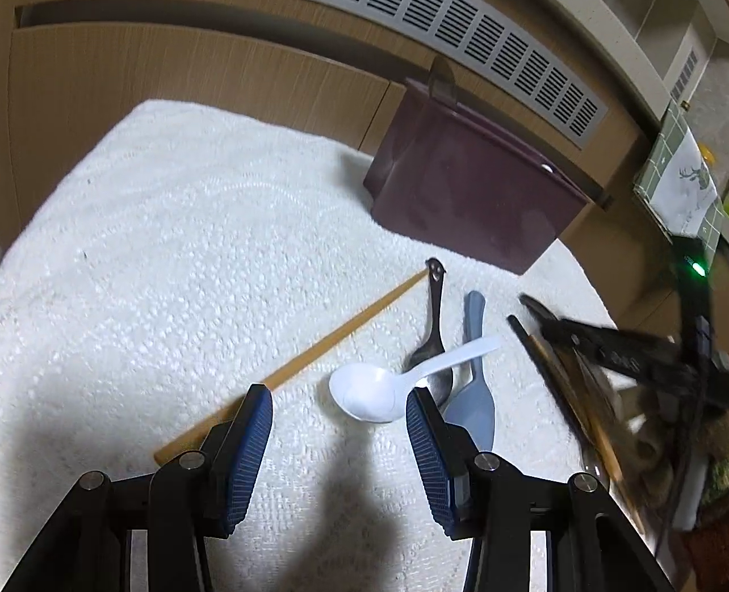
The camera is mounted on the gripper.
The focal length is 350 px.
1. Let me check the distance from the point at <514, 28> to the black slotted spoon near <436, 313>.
333 mm
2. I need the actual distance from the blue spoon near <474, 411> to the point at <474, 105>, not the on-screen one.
341 mm
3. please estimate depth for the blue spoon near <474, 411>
159 mm
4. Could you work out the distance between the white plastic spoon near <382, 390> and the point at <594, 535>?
117 mm
